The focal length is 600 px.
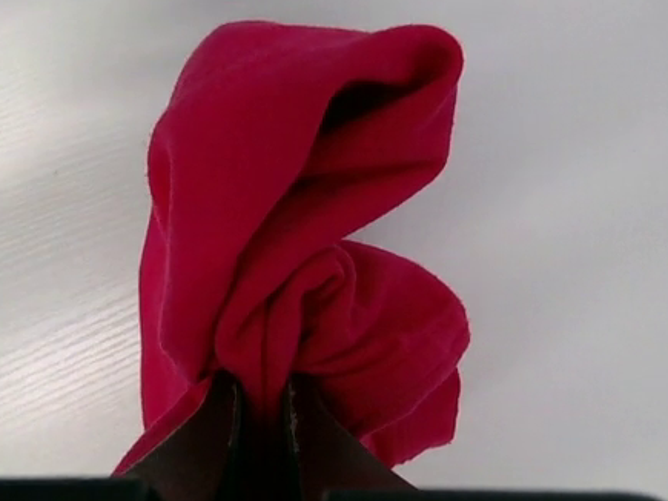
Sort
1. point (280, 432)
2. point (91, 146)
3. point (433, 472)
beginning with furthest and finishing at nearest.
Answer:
1. point (433, 472)
2. point (91, 146)
3. point (280, 432)

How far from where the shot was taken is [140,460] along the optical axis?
0.080 metres

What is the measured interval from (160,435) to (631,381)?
35.1 centimetres

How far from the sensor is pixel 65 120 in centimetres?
30.9

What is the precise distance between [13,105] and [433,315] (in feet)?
0.879

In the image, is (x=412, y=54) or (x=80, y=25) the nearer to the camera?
(x=412, y=54)

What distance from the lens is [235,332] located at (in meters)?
0.113

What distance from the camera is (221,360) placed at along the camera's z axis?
11.4 cm

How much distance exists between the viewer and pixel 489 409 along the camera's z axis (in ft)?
1.157

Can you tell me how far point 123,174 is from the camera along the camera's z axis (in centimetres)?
31.5

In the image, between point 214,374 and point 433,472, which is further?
point 433,472

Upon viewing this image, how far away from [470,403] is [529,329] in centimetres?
5.5

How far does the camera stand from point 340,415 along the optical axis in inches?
4.90

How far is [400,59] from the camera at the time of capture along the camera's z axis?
124 millimetres

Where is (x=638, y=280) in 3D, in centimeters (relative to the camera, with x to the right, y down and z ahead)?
(18.0, 1.9, 37.4)

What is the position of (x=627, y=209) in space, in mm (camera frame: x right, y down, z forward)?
(172, -23, 373)

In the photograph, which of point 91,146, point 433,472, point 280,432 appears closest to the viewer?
point 280,432

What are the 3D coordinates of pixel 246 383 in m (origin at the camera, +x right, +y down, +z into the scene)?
(-0.017, 0.025, 0.113)

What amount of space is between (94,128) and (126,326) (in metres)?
0.107

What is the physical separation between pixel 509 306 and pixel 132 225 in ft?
0.712

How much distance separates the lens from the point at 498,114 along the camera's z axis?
358mm

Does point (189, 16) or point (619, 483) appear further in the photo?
point (619, 483)
